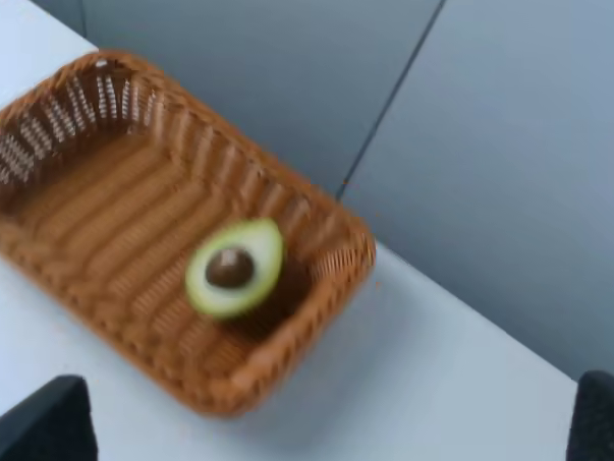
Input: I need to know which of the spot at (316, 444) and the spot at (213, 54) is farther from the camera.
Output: the spot at (213, 54)
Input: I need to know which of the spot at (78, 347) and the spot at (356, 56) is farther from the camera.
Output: the spot at (356, 56)
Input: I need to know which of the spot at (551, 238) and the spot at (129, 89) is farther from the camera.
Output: the spot at (551, 238)
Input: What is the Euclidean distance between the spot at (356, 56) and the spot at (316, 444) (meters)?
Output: 0.359 meters
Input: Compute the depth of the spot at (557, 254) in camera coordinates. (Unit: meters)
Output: 0.614 meters
